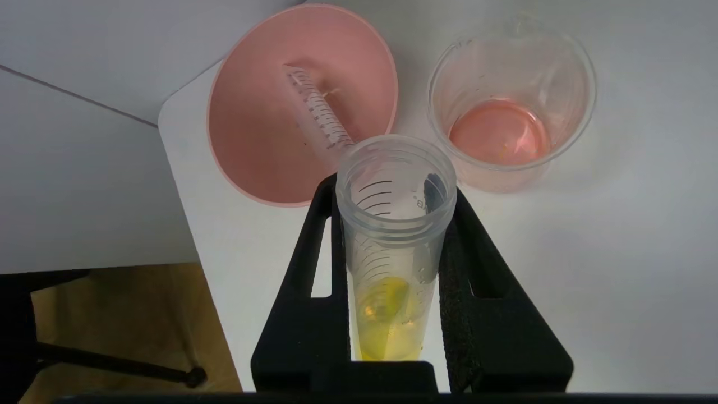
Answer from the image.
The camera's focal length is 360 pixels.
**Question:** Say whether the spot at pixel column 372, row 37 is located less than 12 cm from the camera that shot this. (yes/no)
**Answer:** No

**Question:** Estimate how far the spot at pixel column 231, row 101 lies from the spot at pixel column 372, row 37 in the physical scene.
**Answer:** 12.6 cm

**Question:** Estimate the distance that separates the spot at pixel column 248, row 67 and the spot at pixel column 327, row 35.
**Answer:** 6.9 cm

